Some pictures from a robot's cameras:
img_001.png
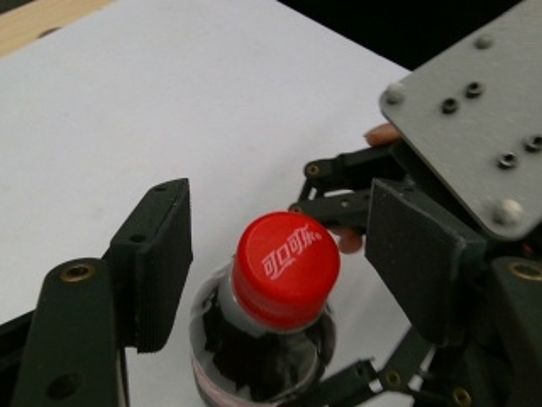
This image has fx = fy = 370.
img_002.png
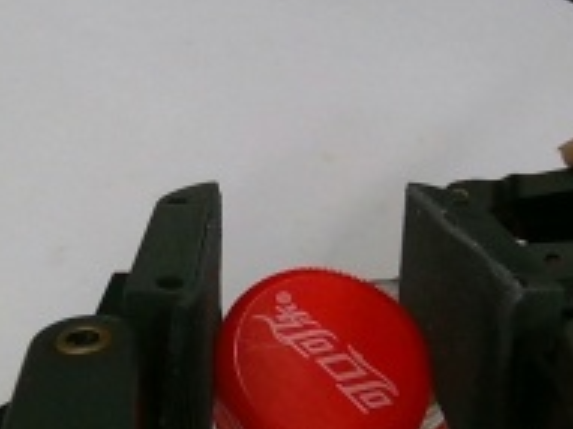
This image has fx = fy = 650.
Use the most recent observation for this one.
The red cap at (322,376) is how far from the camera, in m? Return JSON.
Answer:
{"result_m": 0.078}
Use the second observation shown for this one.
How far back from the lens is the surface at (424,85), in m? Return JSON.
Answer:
{"result_m": 0.408}
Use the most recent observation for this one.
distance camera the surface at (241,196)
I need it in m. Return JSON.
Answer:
{"result_m": 0.342}
